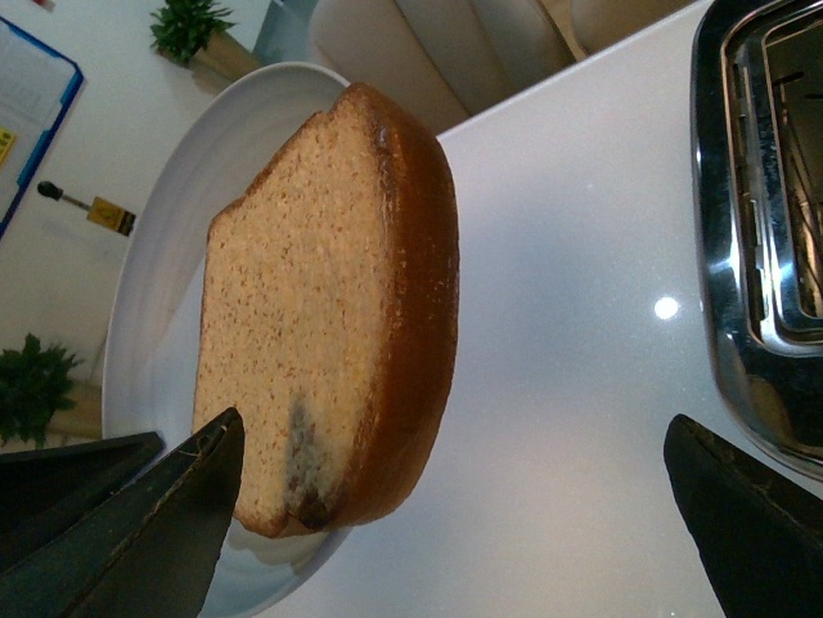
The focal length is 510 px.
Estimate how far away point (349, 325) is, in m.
0.10
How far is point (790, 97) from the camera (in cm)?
24.1
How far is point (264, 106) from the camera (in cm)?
20.1
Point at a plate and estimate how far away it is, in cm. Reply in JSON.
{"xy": [233, 140], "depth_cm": 22.6}
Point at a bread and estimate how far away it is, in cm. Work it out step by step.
Pixel: (329, 325)
Edges: (314, 529), (347, 88)
Size in the image = √((347 - 314)² + (529 - 88)²) = 442 px
Physical size ≈ 9.9 cm
Depth = focal length · physical size / size in the image = 510 · 9.9 / 442 = 11.4 cm
